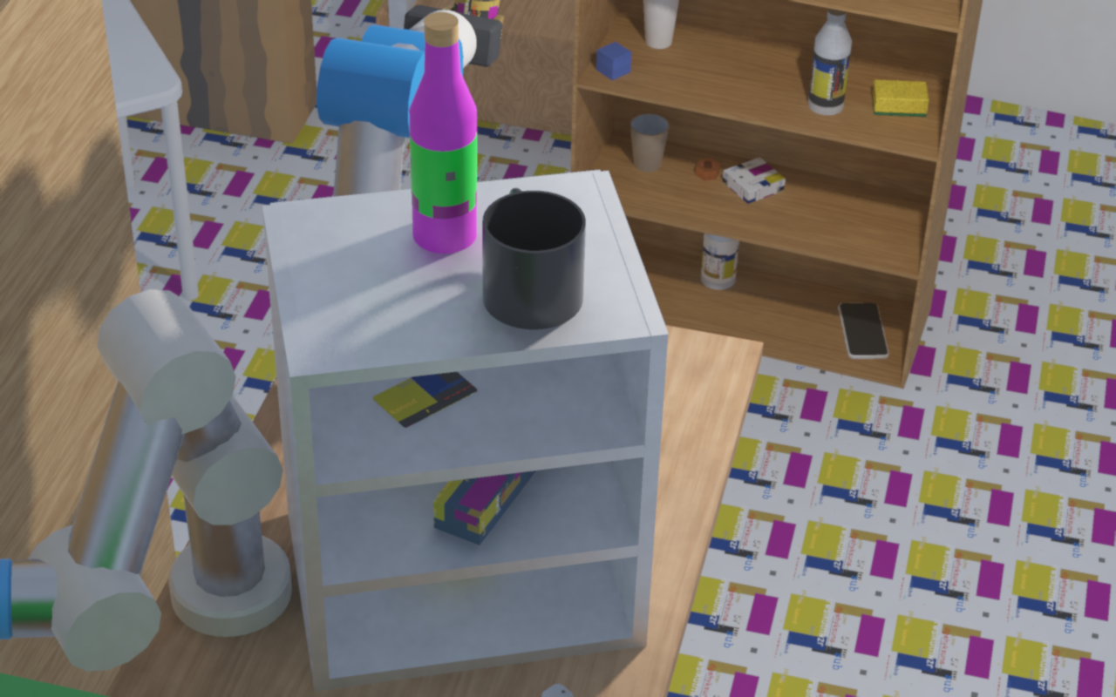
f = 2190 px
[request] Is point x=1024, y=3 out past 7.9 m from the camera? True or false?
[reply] false
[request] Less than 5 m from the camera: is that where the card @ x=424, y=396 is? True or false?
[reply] true
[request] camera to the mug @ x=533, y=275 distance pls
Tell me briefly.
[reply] 1.89 m.
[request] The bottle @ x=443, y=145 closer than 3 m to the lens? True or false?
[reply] true
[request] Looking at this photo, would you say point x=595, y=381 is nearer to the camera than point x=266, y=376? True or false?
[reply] true
